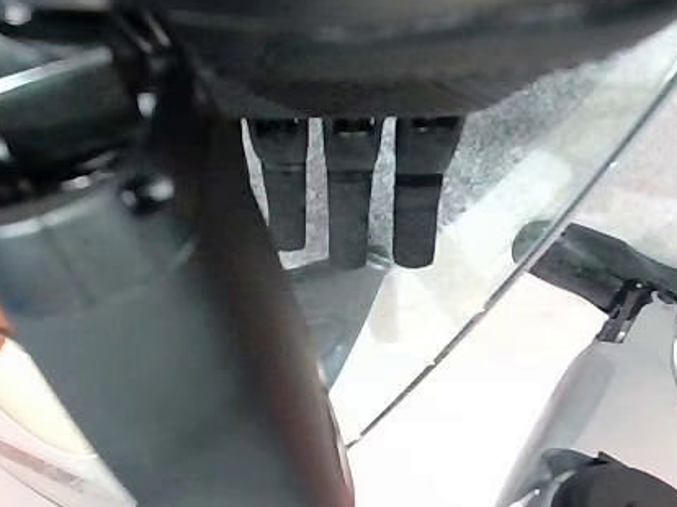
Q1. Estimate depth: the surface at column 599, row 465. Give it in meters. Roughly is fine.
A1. ~0.29 meters

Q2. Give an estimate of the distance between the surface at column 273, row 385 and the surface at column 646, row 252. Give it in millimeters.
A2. ~626 millimeters

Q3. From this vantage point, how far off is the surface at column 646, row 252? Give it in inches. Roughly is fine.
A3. ~23 inches

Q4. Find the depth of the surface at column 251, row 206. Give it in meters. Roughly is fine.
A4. ~0.07 meters

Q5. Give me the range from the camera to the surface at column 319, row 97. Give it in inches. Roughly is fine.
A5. ~3 inches

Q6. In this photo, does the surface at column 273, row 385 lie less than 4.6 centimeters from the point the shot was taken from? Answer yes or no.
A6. No

